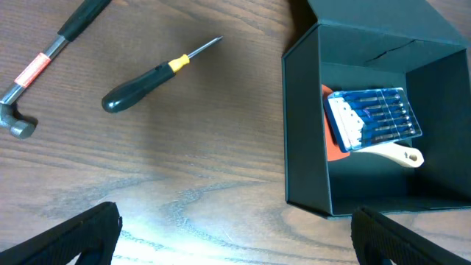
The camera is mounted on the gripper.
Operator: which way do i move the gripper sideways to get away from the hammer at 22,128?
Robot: right
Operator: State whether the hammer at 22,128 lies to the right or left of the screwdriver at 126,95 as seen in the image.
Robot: left
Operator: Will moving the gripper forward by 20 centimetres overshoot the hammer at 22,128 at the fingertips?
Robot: yes
